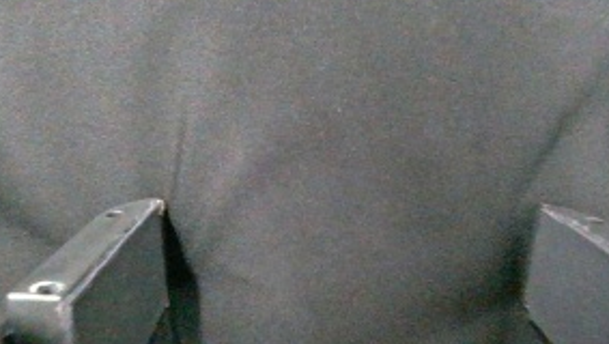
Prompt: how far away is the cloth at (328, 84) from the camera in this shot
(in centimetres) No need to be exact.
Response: 12 centimetres

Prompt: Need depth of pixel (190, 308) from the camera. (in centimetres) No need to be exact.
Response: 10 centimetres

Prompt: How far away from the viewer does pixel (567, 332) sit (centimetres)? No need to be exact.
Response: 8 centimetres

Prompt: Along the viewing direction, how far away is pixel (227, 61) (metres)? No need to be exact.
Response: 0.13 metres

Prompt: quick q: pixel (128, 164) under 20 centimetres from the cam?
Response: Yep

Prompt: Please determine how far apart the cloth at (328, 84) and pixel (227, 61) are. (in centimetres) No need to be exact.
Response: 3 centimetres

